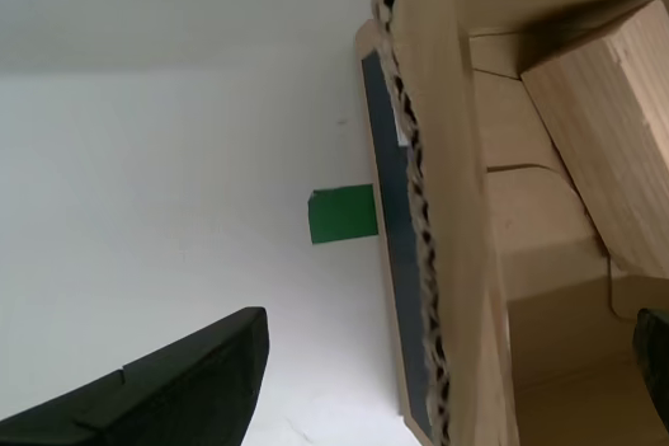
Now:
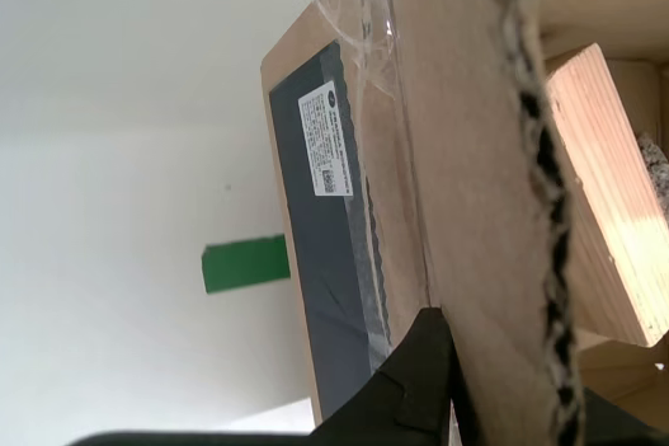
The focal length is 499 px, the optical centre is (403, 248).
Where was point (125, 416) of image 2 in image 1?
hidden
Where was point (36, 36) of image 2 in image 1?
[187, 17]
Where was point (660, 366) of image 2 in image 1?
out of view
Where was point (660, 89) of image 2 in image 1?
out of view
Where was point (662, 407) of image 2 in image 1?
out of view
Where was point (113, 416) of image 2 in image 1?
hidden
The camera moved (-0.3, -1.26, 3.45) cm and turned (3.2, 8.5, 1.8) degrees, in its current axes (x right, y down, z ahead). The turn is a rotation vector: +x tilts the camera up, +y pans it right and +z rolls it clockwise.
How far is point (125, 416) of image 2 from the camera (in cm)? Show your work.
Same point in image 1: hidden, so can't triangulate
Estimated depth ≈ 18.7 cm
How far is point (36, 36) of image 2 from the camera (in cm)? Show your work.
Same point in image 1: (187, 17)
Lens distortion: small
Without the rotation = (187, 17) rotated by (-3.2, -8.5, -1.8) degrees = (92, 41)
Shift in x = 92 - 36 = 56 px
Pixels from centre = 92 - 403 = -311 px
Depth = (focal length · move right - pixels from centre · move ahead) / shift = (499 · (-0.3) - (-311) · 3.45) / 56 = (-149.7 - (-1072.95)) / 56 = 923.25 / 56 = 16.5 cm
